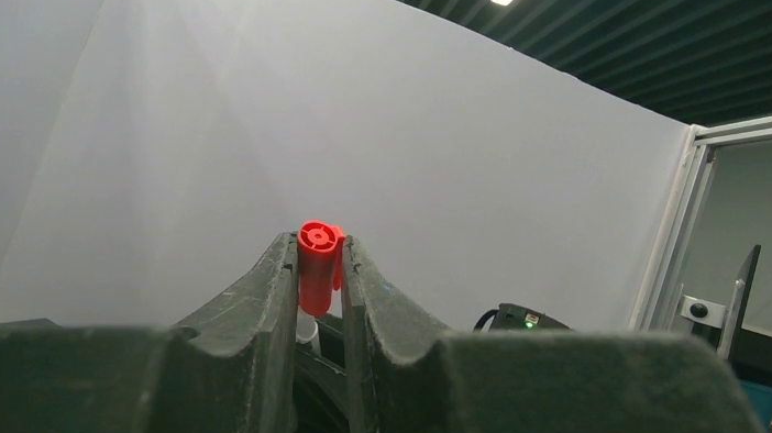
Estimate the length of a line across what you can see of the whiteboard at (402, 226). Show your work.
Physical size ≈ 99.9 cm
Edge pixels: (60, 120), (634, 299)
Size in pixels = √((634 − 60)² + (299 − 120)²) = 601 px
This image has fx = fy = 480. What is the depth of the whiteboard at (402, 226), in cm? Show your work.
Depth = focal length × physical size ÷ size in pixels = 480 × 99.9 ÷ 601 = 79.8 cm
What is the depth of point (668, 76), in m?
3.188
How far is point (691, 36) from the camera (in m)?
2.758
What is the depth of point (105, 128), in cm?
77.1
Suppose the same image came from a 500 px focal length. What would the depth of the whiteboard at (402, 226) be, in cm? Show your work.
Depth = focal length × physical size ÷ size in pixels = 500 × 99.9 ÷ 601 = 83.1 cm
